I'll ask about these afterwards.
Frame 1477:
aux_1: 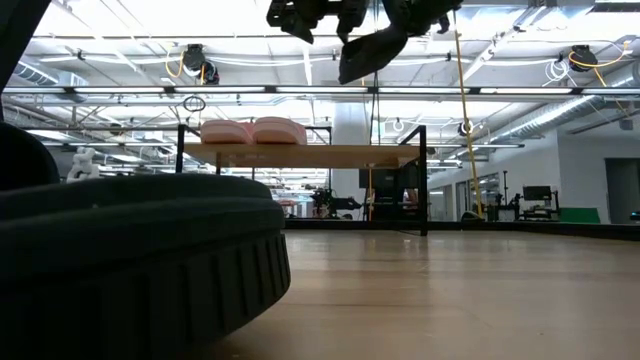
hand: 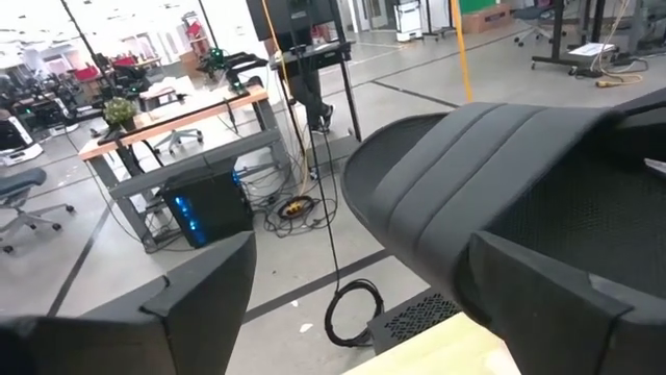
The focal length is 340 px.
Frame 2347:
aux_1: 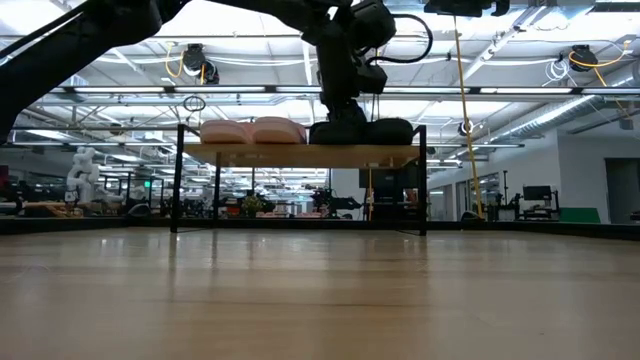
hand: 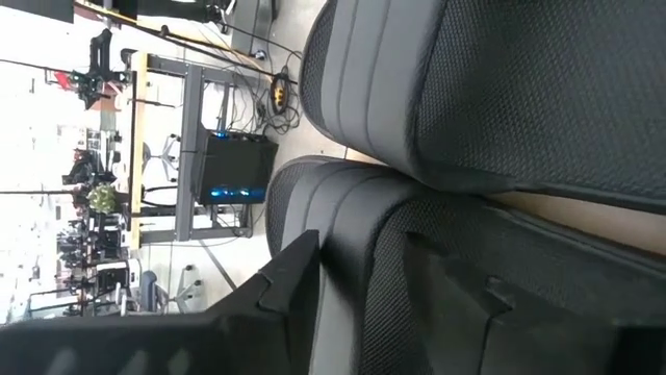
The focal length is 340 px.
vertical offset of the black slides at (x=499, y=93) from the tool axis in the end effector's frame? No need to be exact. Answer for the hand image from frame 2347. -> The TCP, moving up or down in the tool frame to center on the black slides at (x=499, y=93), needs to go 49 millimetres up.
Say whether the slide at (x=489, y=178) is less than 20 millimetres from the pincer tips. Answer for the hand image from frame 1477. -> no
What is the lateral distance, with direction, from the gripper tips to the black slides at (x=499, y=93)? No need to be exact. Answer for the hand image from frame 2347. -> The arm's lateral step to align the jaws with the black slides at (x=499, y=93) is 36 millimetres right.
